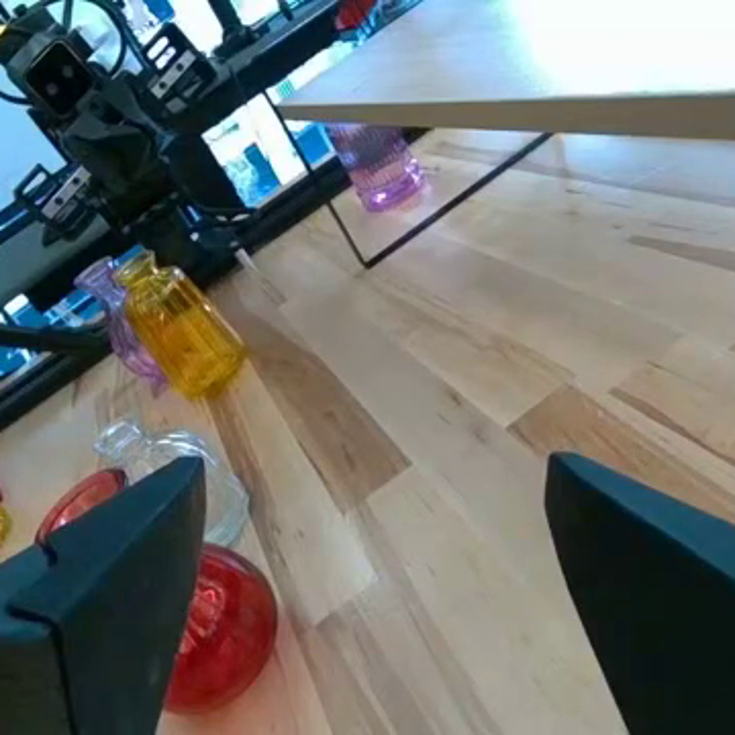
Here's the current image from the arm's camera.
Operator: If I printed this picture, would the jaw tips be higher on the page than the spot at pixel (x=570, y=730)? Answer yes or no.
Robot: yes
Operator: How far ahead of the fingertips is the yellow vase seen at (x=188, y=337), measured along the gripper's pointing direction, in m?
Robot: around 0.385 m
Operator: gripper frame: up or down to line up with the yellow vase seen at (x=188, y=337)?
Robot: down
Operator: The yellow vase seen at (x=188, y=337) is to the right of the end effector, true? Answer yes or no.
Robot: no
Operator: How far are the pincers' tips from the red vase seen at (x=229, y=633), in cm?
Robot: around 18.5 cm
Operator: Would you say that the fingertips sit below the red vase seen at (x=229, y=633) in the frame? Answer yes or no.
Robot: no
